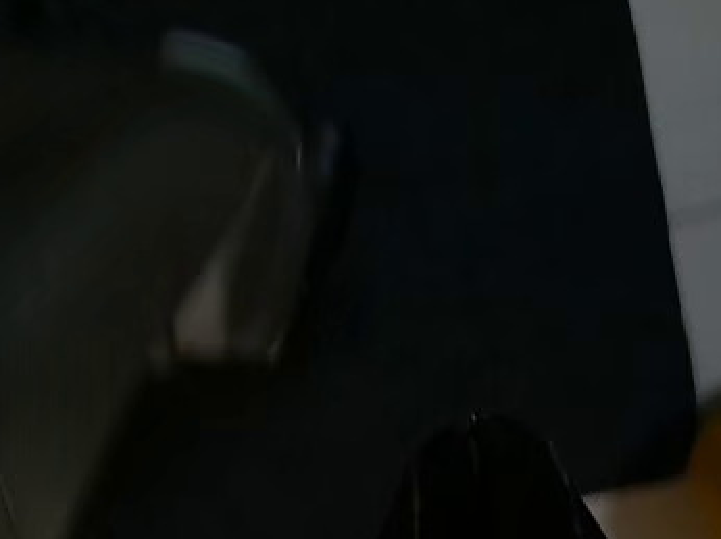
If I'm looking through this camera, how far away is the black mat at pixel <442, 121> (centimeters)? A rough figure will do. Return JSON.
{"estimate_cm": 61}
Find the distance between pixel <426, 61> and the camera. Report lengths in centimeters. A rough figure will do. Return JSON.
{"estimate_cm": 60}
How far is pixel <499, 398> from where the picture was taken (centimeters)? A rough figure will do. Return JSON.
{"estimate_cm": 65}
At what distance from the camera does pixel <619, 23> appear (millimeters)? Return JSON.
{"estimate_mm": 596}
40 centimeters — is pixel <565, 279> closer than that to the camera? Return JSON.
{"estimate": false}
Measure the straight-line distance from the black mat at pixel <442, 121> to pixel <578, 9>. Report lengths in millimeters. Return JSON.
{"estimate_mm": 123}
